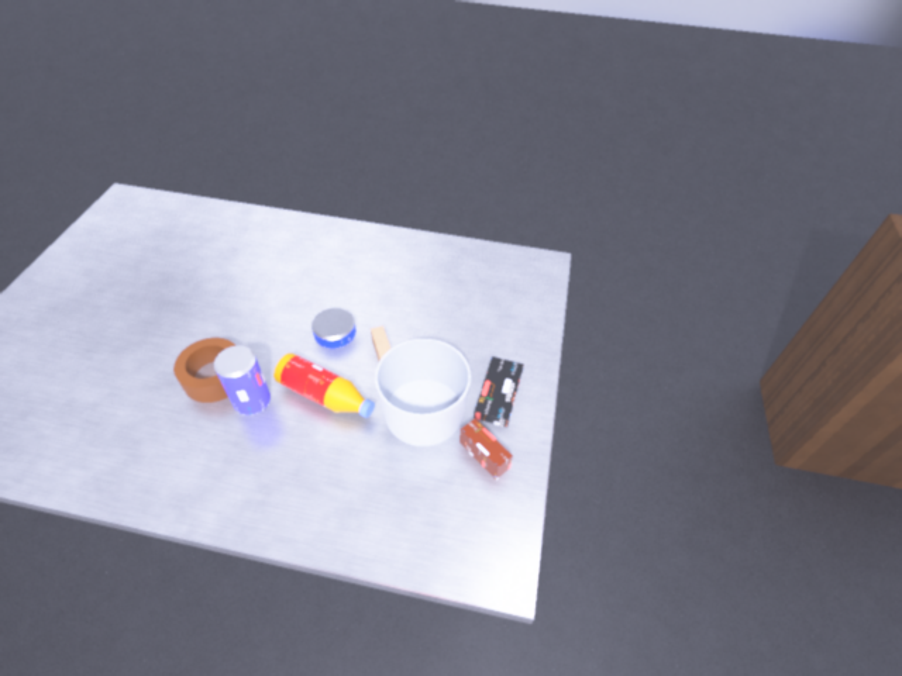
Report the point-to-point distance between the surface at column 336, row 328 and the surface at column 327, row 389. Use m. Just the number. 0.160
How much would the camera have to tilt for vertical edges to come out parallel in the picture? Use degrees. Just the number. 50
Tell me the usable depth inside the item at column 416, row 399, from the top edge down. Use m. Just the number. 0.107
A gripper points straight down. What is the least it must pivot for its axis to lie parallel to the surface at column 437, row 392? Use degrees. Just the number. 89
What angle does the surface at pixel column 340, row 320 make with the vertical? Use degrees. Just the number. 90
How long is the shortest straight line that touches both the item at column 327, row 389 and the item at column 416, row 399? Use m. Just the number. 0.012
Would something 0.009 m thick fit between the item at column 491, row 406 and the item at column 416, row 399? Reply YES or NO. YES.
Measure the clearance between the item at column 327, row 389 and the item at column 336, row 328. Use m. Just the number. 0.058
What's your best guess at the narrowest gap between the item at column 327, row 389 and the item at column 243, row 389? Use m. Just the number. 0.015
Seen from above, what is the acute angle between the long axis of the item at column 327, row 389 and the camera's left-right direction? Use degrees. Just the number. 28
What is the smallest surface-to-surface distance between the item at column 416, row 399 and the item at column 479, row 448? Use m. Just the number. 0.015
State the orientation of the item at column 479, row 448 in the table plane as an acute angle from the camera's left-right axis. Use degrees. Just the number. 49
